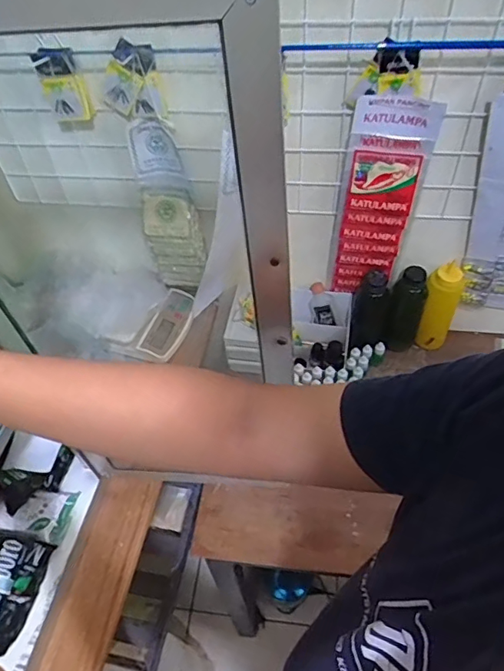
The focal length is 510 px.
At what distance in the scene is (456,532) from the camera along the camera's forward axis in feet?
0.89

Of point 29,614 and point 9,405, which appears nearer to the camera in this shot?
point 9,405

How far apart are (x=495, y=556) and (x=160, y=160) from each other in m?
0.72

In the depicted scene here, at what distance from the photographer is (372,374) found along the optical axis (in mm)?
988

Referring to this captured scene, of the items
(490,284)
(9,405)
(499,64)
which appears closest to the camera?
(9,405)

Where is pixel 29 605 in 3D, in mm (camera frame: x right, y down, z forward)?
(-280, 340, 646)

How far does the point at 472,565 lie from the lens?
258 millimetres

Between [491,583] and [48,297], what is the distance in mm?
852

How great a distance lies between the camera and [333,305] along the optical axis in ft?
3.20

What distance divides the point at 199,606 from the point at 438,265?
1.11 metres

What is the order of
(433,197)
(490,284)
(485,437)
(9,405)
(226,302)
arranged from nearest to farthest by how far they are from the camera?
1. (485,437)
2. (9,405)
3. (433,197)
4. (490,284)
5. (226,302)

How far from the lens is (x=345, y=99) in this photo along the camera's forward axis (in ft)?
2.34

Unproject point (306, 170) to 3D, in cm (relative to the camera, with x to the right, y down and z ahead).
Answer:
(8.4, -25.5, 79.4)

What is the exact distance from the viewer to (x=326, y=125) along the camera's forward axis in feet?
2.42

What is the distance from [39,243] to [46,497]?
19.17 inches

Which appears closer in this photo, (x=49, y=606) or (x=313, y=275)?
(x=49, y=606)

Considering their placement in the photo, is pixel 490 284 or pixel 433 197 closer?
pixel 433 197

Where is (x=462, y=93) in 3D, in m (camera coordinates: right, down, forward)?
(0.280, -0.323, 0.684)

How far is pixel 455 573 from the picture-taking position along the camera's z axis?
0.27 meters

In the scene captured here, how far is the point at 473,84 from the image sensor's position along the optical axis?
66.0cm

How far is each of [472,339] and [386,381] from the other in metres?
0.73

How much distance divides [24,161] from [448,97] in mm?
658

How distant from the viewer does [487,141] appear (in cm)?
69.1
